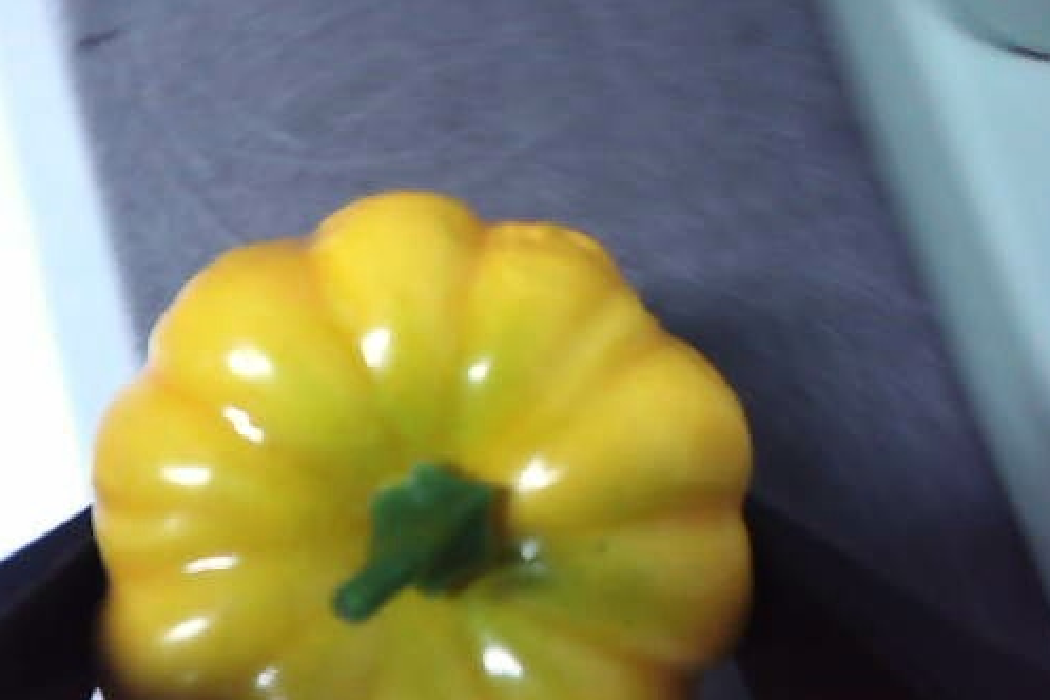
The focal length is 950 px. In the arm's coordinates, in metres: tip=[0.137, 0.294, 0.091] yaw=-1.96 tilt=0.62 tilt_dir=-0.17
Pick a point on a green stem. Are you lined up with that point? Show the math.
Green stem: pixel (420, 536)
Going straight down, the gripper lands at: (425, 524)
Offset right in the image: about 0.004 m
Offset up in the image: about 0.000 m
Image right, in the arm's axes = (cos(yaw), sin(yaw)) = (cos(-1.96), sin(-1.96)) = (-0.379, -0.925)
Image up, in the arm's axes = (-sin(yaw), cos(yaw)) = (0.925, -0.379)
Move = offset right * image right + offset up * image up = 0.004 * (-0.379, -0.925) + 0.000 * (0.925, -0.379) = (-0.002, -0.004) m
Goal = tip + move = (0.137, 0.294) + (-0.002, -0.004) = (0.135, 0.290) m
Distance to move = sqrt((-0.002)^2 + (-0.004)^2) = 0.004 m
Lined up (within 0.02 m)? 0.004 < 0.02, so yes
